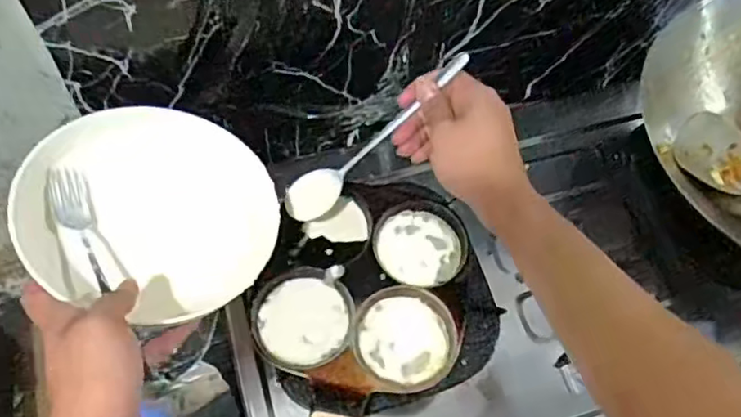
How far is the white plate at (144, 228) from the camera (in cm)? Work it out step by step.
Edge pixels: (8, 215), (279, 215)
Physical size parallel to the image plane ≈ 20.9 cm
Size in the image = 279 − 8 = 271 px
Focal length ≈ 620 px
Distance = focal length × physical size ÷ size in the image = 620 × 20.9 ÷ 271 = 47.8 cm
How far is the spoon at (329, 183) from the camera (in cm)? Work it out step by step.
Edge pixels: (284, 203), (469, 59)
Physical size parallel to the image plane ≈ 20.0 cm
Size in the image = √((469 − 284)² + (203 − 59)²) = 234 px
Distance = focal length × physical size ÷ size in the image = 620 × 20.0 ÷ 234 = 53.0 cm
